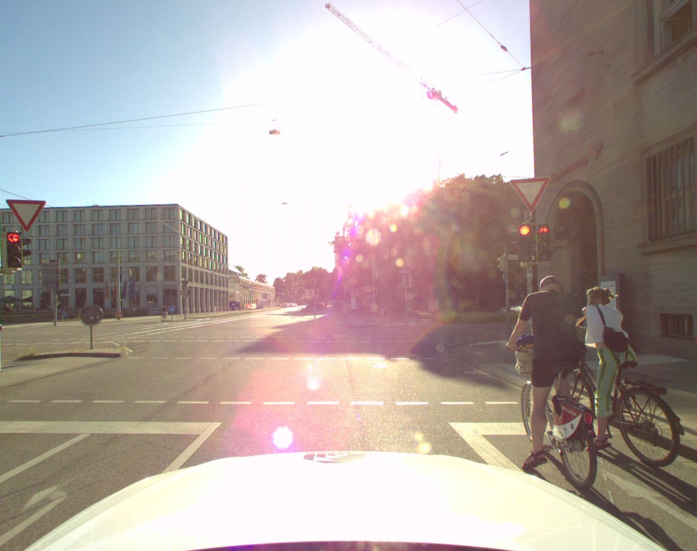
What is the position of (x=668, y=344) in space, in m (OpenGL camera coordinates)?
(7.07, -1.54, -9.06)

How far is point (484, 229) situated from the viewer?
4413 centimetres

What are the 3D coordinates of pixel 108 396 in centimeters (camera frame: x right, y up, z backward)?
(-416, -206, -649)

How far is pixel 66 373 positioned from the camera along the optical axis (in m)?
8.47

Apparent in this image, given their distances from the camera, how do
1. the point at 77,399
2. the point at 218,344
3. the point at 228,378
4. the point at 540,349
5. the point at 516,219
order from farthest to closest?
1. the point at 516,219
2. the point at 218,344
3. the point at 228,378
4. the point at 77,399
5. the point at 540,349

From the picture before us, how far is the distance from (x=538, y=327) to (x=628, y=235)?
8.61 m

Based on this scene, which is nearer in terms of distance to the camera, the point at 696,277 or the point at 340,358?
the point at 696,277

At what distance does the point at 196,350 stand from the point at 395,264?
33.2 metres

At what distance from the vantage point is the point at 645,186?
9.86 metres

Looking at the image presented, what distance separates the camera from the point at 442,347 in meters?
13.9

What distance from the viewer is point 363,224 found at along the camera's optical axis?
164 feet

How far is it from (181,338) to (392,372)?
39.9 ft

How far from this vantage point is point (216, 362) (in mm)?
10300

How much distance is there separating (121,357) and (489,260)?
39822 mm

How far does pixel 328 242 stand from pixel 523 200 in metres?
44.4

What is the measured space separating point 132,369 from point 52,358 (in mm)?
3484

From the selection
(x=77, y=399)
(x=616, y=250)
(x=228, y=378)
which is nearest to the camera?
(x=77, y=399)

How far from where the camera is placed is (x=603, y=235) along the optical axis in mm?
11313

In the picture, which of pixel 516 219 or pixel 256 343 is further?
pixel 516 219

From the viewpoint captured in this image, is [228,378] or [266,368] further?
[266,368]

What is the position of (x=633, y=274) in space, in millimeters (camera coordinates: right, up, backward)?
(7056, -19, -10225)

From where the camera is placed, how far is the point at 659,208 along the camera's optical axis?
9561mm

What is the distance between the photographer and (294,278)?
3107 inches
